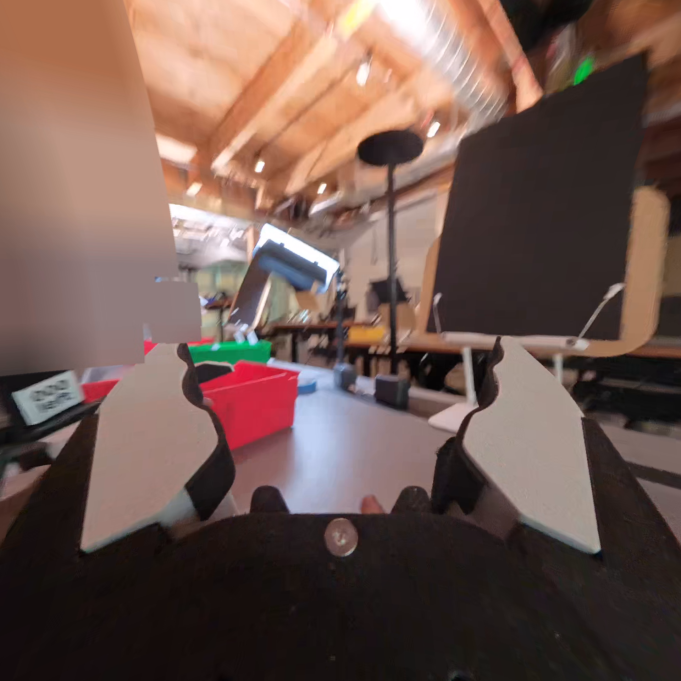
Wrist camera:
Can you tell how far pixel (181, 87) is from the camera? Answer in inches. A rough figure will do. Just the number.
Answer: 124
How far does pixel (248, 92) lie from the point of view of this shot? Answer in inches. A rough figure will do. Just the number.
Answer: 124
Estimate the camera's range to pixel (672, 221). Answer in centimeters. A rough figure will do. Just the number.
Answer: 464
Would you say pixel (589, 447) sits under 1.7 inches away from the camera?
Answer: No.
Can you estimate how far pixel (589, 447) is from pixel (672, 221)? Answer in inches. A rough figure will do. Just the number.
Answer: 287
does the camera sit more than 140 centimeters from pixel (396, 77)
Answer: Yes.
